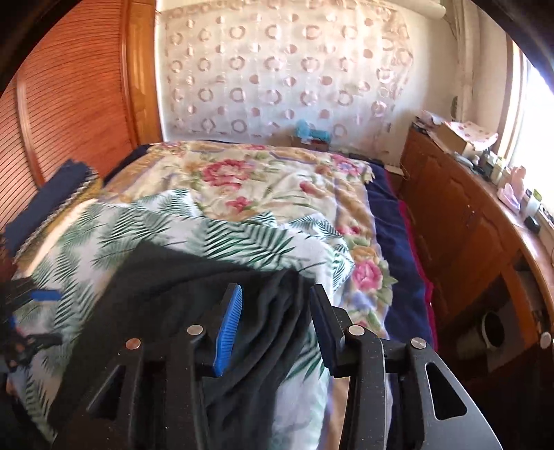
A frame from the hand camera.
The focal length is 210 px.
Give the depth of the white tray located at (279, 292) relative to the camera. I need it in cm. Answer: No white tray in view, so I can't say.
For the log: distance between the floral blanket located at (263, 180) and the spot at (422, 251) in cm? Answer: About 115.9 cm apart.
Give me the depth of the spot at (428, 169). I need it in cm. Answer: Looks like 120.0 cm.
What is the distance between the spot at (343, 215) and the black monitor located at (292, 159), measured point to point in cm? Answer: This photo doesn't show any black monitor.
